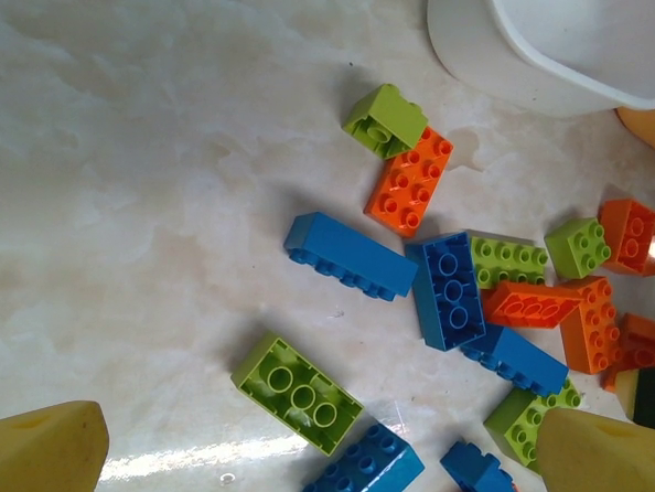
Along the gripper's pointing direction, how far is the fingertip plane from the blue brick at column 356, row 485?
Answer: Looks like 8 centimetres.
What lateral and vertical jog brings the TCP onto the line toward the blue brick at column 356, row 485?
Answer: The move is 2 centimetres right and 13 centimetres down.
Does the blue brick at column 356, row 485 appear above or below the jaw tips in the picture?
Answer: The blue brick at column 356, row 485 appears below the jaw tips in the picture.
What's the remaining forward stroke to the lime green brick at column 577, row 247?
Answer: Looks like 20 centimetres.
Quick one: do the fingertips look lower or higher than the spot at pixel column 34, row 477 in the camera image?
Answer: In the camera image, the fingertips appear higher than the spot at pixel column 34, row 477.
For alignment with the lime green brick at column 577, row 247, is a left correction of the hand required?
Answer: nope
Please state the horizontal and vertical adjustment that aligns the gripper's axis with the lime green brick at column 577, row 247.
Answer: In the gripper's frame, pointing the fingers straight at the lime green brick at column 577, row 247 calls for a shift of 17 centimetres right and 4 centimetres down.
